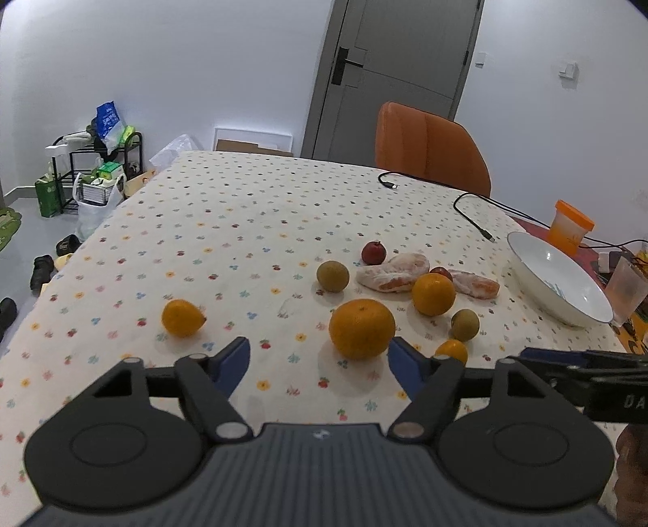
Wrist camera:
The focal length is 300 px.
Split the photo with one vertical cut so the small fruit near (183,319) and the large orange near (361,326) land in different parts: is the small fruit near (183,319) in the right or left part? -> left
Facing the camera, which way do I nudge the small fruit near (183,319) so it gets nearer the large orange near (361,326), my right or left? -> left
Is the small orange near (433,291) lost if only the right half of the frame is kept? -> no
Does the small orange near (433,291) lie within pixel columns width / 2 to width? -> yes
